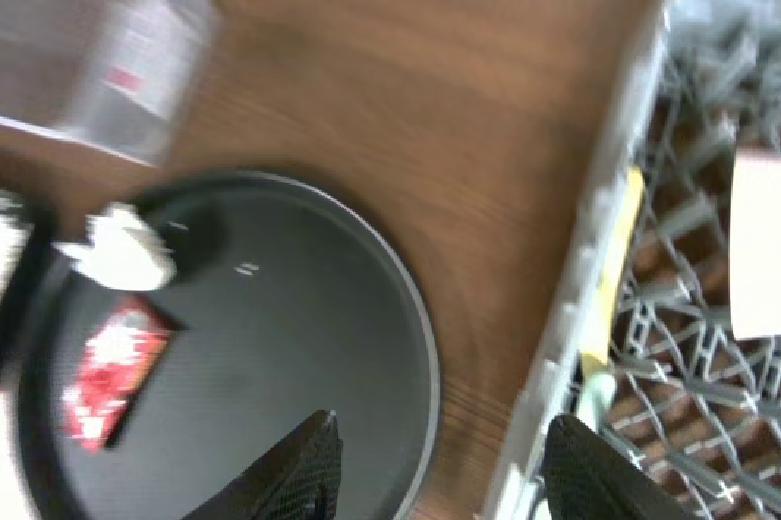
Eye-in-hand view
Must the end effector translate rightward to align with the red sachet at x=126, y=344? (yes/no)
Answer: no
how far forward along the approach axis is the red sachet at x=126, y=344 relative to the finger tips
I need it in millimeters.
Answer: 257 mm
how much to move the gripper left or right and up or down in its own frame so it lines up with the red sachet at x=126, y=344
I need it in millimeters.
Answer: left by 267 mm, down by 156 mm
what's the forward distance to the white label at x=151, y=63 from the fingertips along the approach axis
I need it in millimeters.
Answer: 339 mm
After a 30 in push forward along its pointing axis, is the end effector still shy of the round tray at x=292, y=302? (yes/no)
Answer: no
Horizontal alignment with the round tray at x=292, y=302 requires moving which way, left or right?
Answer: left
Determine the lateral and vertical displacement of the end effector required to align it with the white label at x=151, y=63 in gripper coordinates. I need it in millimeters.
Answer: left by 237 mm, up by 59 mm
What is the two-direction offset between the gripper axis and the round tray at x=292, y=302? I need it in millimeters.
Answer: left by 130 mm, down by 127 mm
